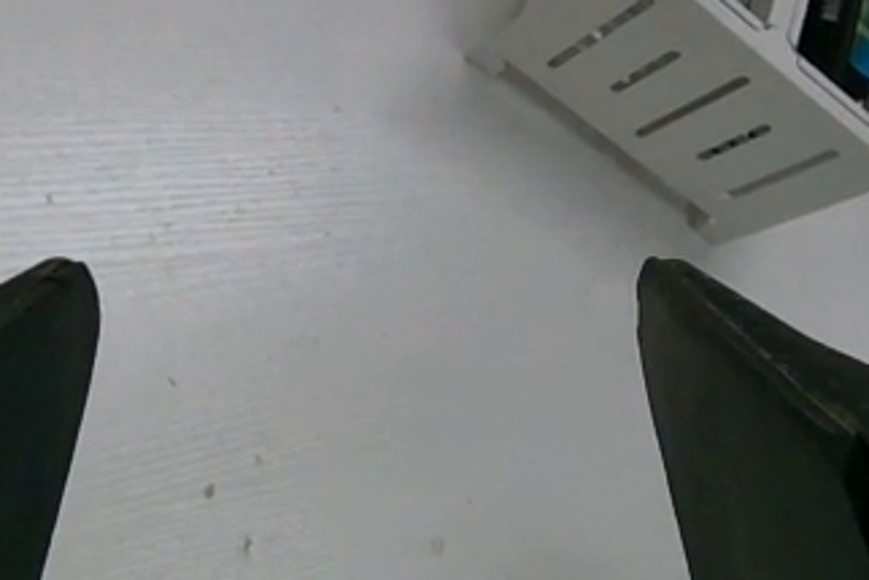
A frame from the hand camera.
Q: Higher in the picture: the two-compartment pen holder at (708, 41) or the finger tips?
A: the two-compartment pen holder at (708, 41)
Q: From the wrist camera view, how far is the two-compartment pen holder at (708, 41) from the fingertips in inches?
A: approximately 14.8 inches
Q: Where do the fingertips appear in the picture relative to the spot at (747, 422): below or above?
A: above
